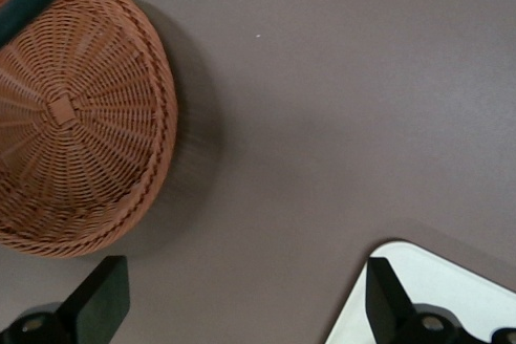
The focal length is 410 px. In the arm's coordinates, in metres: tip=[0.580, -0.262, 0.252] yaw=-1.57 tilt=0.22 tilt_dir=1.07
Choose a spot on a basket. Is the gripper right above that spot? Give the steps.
Basket: at (60, 128)
Spot straight below the gripper: (315, 168)
Gap right in the picture: about -0.274 m
Gap up in the picture: about 0.042 m
Picture right, in the arm's axes = (cos(yaw), sin(yaw)) = (cos(-1.57), sin(-1.57)) = (0.001, -1.000)
Picture up, in the arm's axes = (-sin(yaw), cos(yaw)) = (1.000, 0.001)
Move = gap right * picture right + gap up * picture up = -0.274 * (0.001, -1.000) + 0.042 * (1.000, 0.001) = (0.042, 0.274) m
Target = tip + move = (0.580, -0.262) + (0.042, 0.274) = (0.622, 0.012) m
Distance to move = sqrt(0.042^2 + 0.274^2) = 0.277 m
Lined up (within 0.02 m)? 0.277 >= 0.02, so no
